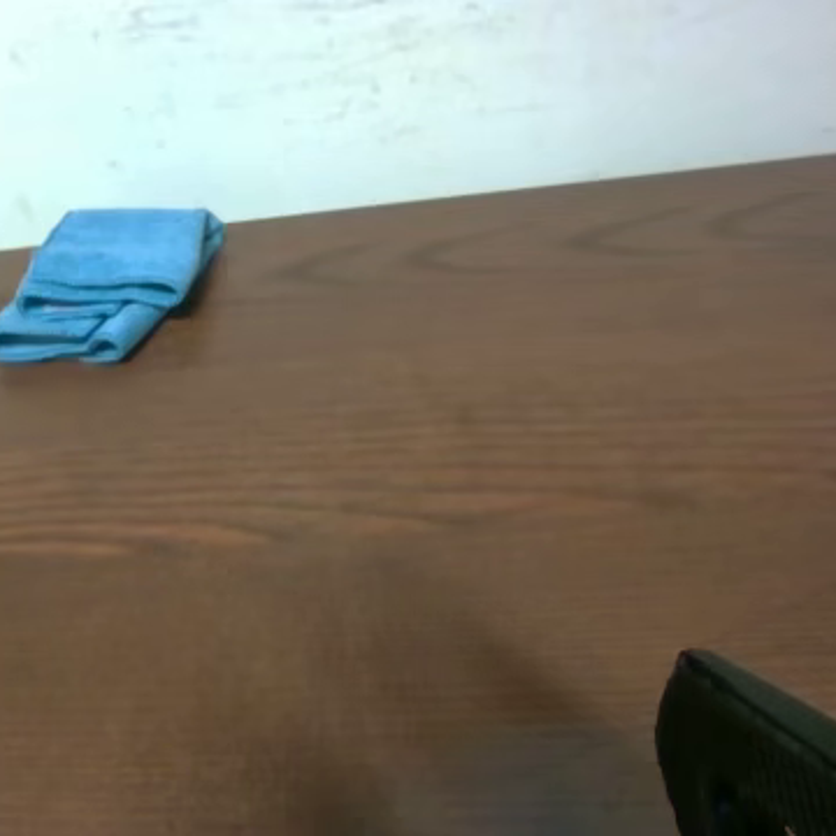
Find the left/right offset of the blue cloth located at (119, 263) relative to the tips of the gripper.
I'd say 12.2 centimetres to the left.
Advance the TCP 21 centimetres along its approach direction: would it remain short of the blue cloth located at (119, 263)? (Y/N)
Y
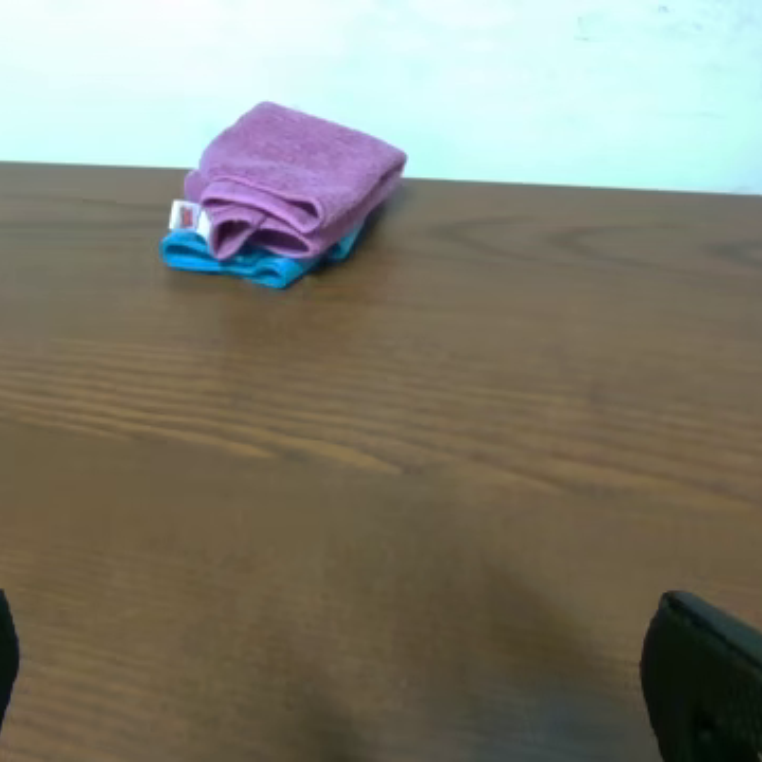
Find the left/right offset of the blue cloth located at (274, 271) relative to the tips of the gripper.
I'd say 3.5 centimetres to the left.
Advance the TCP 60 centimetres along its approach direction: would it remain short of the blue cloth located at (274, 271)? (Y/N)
N
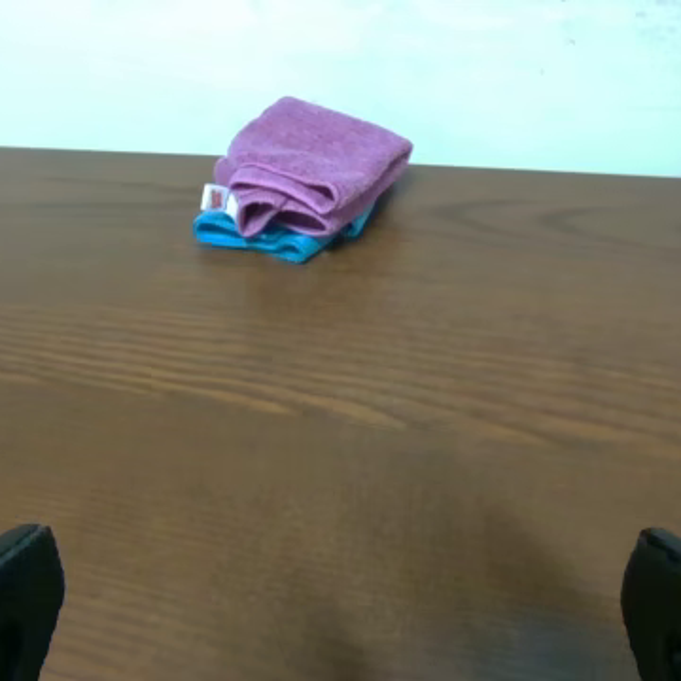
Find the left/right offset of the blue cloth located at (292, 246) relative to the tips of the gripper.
I'd say 3.5 centimetres to the left.
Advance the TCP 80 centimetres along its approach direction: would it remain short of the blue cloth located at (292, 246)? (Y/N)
N
